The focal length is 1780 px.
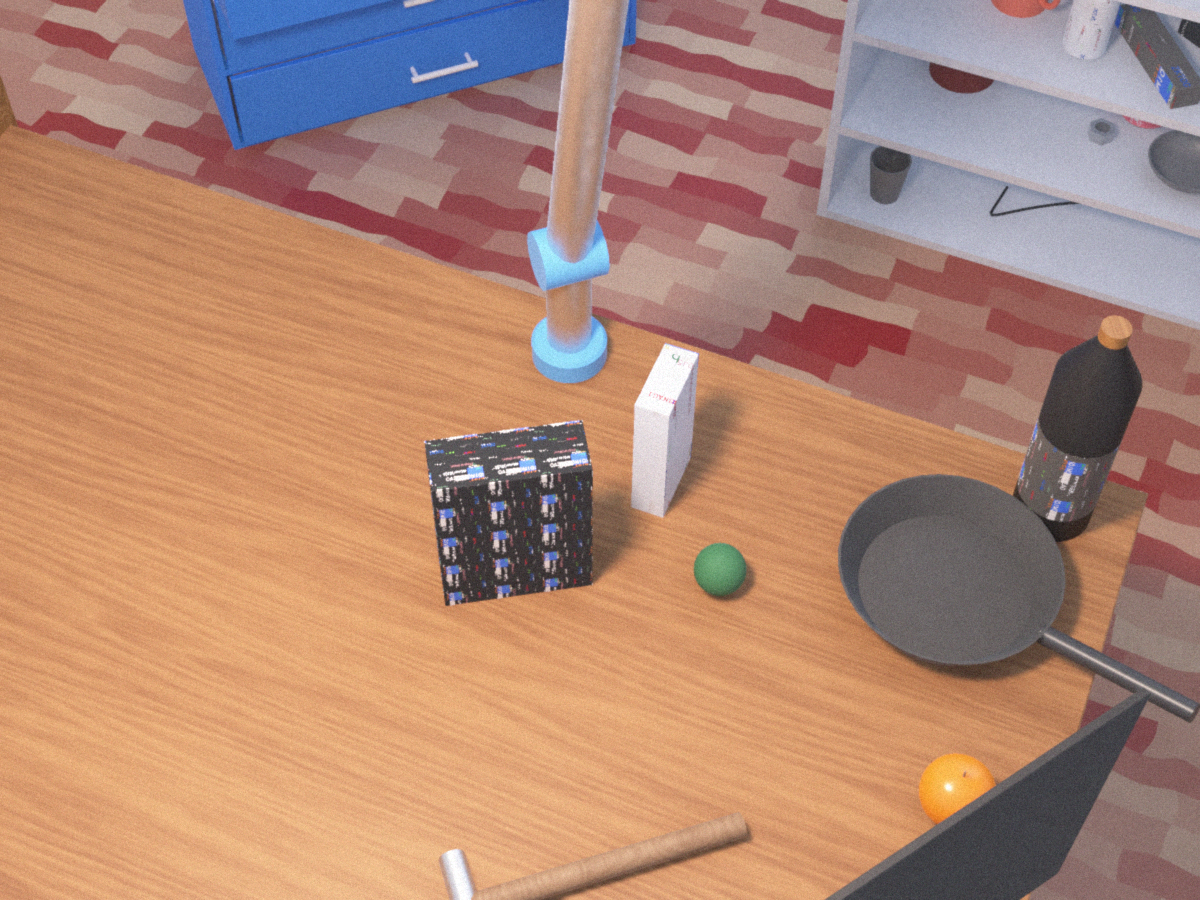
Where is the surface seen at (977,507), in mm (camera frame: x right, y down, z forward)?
(416, 63, 1963)

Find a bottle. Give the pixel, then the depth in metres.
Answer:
(1080,430), 1.805 metres

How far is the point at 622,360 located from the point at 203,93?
1498mm

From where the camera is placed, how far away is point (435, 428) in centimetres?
205.0

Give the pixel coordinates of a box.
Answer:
(512, 511)

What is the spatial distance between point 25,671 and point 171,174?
1.494 meters

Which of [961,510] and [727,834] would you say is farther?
[961,510]

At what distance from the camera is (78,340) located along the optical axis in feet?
6.976

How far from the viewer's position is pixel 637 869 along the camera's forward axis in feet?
5.636

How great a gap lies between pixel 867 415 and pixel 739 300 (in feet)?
3.111

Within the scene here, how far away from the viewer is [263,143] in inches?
126.18

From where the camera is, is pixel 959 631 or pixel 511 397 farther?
pixel 511 397

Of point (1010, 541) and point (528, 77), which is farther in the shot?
point (528, 77)

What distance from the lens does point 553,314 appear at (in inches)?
79.82

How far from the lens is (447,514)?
1.772 m

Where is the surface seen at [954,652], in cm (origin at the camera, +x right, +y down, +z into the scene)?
(37.2, 21.3, 187.2)

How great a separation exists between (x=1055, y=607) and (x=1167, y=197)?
120.8 centimetres

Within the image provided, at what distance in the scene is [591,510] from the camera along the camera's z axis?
1.810 meters

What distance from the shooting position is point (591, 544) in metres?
1.860
